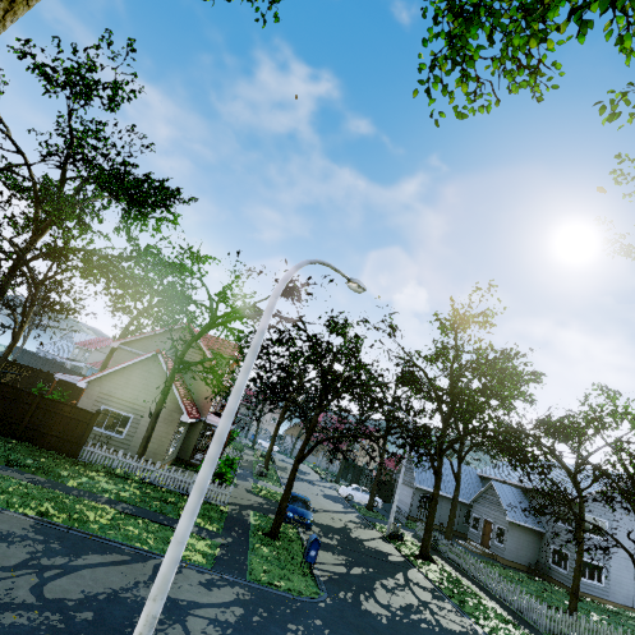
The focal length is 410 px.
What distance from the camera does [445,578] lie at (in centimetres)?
2359

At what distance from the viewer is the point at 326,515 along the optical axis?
3115 cm

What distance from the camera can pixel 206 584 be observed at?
43.9 ft

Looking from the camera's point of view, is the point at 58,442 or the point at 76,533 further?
the point at 58,442

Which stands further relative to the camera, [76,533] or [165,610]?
[76,533]

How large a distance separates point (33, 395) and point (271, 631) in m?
17.6

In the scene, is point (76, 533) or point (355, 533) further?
point (355, 533)

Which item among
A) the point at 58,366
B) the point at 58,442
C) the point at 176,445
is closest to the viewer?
the point at 58,442

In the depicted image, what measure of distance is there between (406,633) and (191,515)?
460 inches

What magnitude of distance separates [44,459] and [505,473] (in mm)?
40016

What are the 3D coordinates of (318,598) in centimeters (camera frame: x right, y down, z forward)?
(12, 964, 1514)

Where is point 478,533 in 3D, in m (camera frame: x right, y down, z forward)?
(14.71, 19.28, 38.09)

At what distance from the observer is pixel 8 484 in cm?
1603

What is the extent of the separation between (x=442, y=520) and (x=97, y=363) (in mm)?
59784

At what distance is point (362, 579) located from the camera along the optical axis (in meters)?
18.9

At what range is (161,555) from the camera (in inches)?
568

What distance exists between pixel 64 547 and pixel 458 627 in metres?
14.4

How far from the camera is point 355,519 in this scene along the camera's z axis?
33717 mm

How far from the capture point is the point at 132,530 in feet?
51.4

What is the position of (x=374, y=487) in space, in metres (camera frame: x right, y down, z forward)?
(5.66, 15.96, 40.36)

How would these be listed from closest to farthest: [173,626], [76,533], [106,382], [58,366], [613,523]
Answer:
[173,626] < [76,533] < [106,382] < [613,523] < [58,366]

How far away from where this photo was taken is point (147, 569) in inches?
518

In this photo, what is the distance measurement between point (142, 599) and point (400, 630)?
871 centimetres
